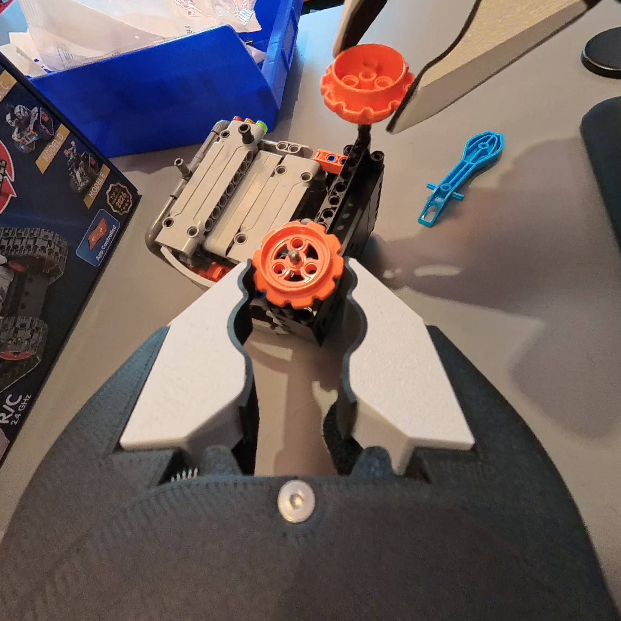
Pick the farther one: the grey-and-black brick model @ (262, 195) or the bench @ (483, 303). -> The bench
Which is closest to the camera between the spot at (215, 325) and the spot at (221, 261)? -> The spot at (215, 325)
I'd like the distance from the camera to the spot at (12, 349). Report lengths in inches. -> 8.9 in
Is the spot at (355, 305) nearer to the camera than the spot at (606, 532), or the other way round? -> The spot at (355, 305)
